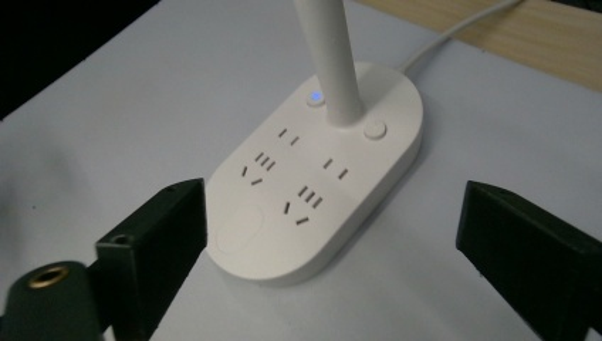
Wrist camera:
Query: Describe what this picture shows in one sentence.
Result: A white oval base with power outlets, two round buttons and an upright post sits on a pale surface between two dark gripper fingers.
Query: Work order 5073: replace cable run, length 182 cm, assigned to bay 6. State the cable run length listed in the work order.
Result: 182 cm
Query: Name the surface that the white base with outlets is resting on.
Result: A pale, flat surface
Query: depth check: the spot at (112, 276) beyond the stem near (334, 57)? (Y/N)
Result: N
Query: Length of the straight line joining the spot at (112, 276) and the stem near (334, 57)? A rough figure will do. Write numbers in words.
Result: Fourteen centimetres
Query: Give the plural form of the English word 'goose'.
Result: Geese
